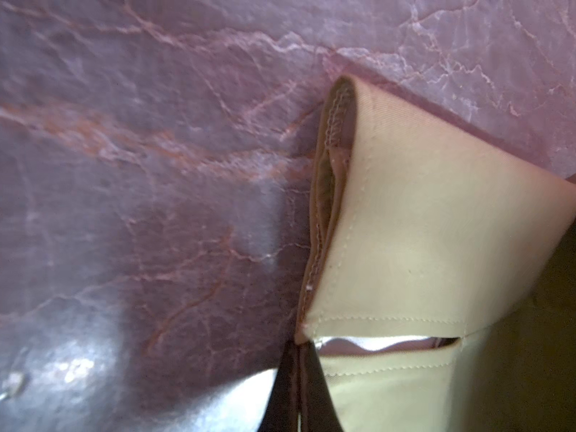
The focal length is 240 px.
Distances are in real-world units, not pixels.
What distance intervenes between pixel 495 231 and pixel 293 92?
0.370ft

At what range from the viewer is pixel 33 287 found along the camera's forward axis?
0.068 metres

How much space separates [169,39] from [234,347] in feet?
0.314

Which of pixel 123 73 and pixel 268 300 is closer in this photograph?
pixel 123 73

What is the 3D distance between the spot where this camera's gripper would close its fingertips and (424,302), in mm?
61

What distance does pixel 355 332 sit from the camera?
10.1cm

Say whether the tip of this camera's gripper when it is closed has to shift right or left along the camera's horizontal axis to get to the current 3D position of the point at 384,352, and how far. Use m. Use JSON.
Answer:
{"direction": "right", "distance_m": 0.039}

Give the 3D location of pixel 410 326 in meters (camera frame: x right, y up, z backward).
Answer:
(0.057, -0.048, -0.109)

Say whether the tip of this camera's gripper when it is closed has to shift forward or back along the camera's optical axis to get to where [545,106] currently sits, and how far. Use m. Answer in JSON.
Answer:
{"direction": "forward", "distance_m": 0.051}

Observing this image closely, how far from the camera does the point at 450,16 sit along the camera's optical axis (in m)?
0.109

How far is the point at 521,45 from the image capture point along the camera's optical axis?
13.1 cm

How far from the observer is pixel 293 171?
9.0 cm

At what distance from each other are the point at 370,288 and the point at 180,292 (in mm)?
71

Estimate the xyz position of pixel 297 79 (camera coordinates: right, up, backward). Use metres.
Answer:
(0.004, 0.046, -0.086)

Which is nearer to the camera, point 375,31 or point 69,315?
point 69,315

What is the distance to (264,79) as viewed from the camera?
8.2 centimetres

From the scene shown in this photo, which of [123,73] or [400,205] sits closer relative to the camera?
[123,73]

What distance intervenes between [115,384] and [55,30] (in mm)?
93

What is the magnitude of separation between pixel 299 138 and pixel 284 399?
7.7 cm

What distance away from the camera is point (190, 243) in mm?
80

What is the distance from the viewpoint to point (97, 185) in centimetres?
7.0

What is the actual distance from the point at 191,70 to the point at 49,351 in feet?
0.279

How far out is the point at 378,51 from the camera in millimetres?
97

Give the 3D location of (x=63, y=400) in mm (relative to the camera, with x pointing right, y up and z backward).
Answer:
(-64, -50, -73)

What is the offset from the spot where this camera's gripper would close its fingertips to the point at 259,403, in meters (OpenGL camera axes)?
(-0.016, -0.019, -0.001)
